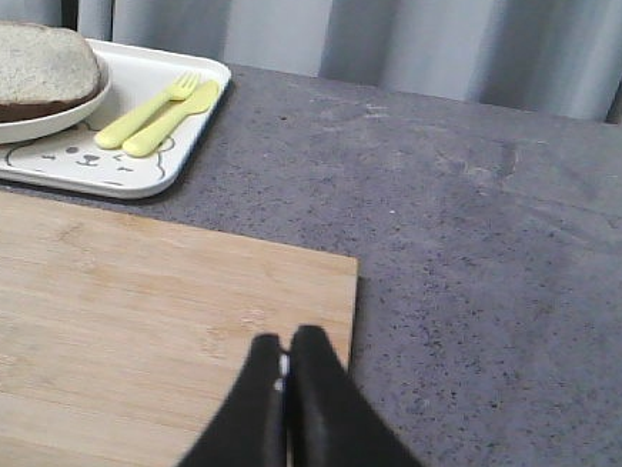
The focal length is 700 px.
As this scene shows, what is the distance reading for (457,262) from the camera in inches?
18.79

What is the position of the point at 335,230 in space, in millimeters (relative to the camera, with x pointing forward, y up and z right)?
(488, 2, 17)

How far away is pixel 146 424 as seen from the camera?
31.0 centimetres

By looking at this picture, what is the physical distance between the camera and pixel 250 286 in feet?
1.300

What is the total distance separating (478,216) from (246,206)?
0.175 m

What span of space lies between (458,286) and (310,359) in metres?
0.366

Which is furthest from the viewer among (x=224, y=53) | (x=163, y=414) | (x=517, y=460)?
(x=224, y=53)

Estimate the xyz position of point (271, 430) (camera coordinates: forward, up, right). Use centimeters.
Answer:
(8.4, -2.3, -0.5)

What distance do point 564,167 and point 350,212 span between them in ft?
0.737

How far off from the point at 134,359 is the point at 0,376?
60 mm

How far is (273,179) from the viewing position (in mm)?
536

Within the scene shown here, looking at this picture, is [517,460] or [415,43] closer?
[517,460]

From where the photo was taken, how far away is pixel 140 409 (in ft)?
1.036

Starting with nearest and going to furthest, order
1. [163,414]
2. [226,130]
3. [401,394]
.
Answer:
[163,414] → [401,394] → [226,130]

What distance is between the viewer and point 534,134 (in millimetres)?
675

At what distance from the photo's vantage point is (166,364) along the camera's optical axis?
1.113 ft

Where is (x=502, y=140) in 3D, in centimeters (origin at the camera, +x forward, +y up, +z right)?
(65.3, 8.6, 17.7)

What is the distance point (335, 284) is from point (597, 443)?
153 millimetres

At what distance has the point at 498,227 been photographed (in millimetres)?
522

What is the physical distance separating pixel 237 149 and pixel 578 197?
10.95 inches

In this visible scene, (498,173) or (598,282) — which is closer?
(598,282)

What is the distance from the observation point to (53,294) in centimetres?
36.8
